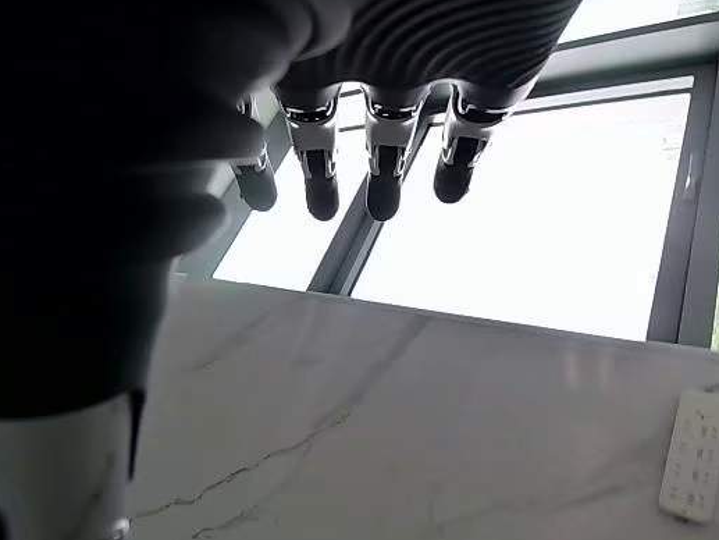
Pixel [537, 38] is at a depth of 74 mm.
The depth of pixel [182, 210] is 51 mm.
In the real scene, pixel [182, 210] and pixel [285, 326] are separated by 1165 mm, point to point.
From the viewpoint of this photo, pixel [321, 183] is 164 mm away.
